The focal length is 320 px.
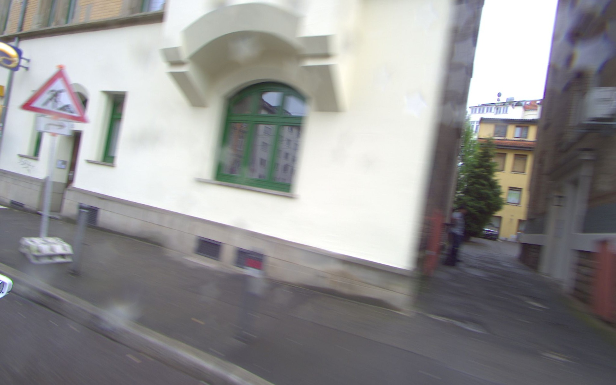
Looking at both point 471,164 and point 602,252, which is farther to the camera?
point 471,164

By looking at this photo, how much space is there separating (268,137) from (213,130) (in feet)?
3.64

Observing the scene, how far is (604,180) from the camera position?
640cm

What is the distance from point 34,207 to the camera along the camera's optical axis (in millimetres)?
8737

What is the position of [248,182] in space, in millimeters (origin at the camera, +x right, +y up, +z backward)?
(-1182, 351, -6124)

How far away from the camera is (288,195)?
5332 mm

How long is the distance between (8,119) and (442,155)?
12.9 m

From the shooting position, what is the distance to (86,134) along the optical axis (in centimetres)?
813

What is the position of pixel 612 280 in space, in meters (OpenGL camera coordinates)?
(4.93, -1.24, -5.14)

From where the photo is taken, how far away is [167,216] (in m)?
6.47

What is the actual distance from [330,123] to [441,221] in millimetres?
3829

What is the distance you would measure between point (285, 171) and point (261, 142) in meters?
0.86

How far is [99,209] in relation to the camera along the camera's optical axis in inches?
294

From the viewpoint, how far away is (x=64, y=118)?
4863 mm

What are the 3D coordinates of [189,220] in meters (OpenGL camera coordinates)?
(-2.37, -0.36, -6.24)

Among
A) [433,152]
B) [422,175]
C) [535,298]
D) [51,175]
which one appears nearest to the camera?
[422,175]

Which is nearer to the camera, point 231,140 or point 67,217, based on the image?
point 231,140

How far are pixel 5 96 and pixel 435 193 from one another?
13.1m

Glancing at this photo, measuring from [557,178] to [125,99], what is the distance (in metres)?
12.1

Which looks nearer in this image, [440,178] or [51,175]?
[440,178]

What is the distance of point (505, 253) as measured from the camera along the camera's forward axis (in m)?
16.8

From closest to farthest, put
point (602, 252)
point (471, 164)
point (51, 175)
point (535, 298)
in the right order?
point (602, 252)
point (535, 298)
point (51, 175)
point (471, 164)

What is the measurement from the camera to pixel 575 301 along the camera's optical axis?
666 cm
